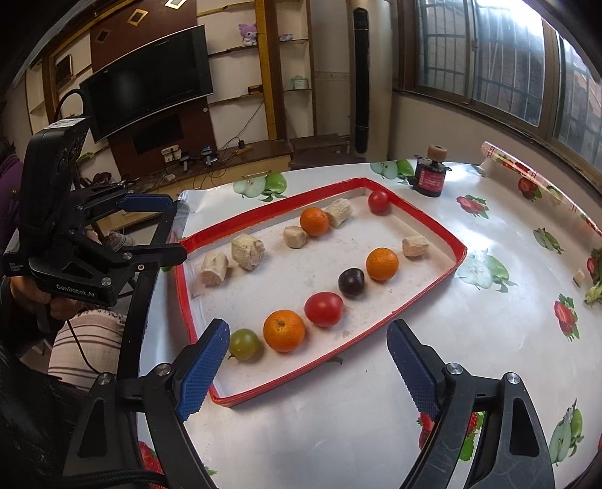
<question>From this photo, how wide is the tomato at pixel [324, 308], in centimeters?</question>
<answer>about 3.2 cm</answer>
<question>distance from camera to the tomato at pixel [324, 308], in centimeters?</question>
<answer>about 19.0 cm</answer>
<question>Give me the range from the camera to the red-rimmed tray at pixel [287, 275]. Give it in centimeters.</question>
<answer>about 24.8 cm</answer>
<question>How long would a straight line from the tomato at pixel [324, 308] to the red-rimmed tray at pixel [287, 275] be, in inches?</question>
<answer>about 2.8 in</answer>
